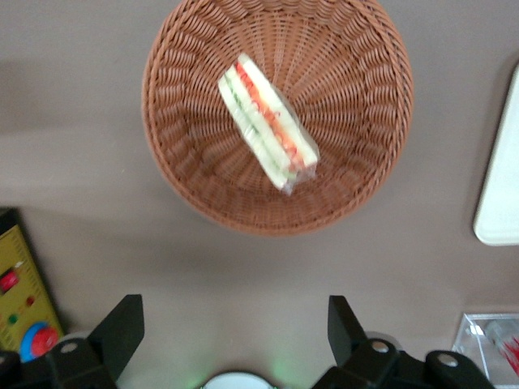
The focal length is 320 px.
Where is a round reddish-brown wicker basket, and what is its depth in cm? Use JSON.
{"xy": [334, 54], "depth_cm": 34.8}
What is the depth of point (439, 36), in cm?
35.1
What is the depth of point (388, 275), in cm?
49.7
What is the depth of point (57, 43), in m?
0.36
